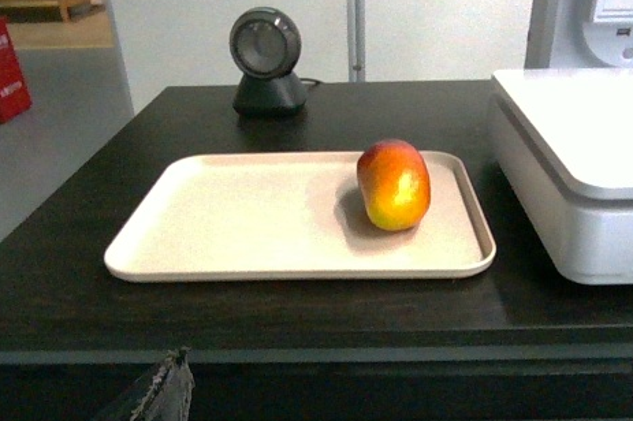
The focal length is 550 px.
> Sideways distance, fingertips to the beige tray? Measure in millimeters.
128 mm to the left
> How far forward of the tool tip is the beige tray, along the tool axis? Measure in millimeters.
360 mm
